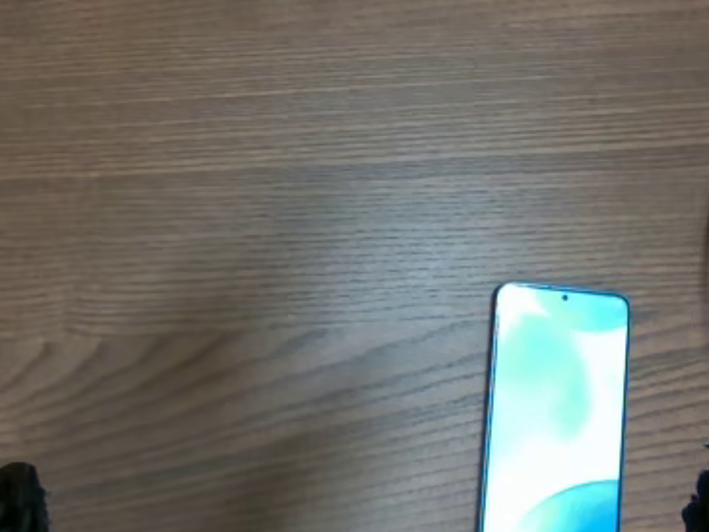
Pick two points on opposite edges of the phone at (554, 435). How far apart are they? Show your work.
Actual span ≈ 7.5 cm
Edge pixels: (487, 432), (623, 439)
Apparent span = √((623 − 487)² + (439 − 432)²) = 136 px
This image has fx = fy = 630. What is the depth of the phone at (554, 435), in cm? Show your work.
Distance from the camera = focal length × actual span / apparent span = 630 × 7.5 / 136 = 34.7 cm
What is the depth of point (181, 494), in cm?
33.6
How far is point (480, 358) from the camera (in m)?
0.352
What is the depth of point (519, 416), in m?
0.341
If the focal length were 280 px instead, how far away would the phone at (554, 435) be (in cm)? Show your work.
Distance from the camera = focal length × actual span / apparent span = 280 × 7.5 / 136 = 15.4 cm
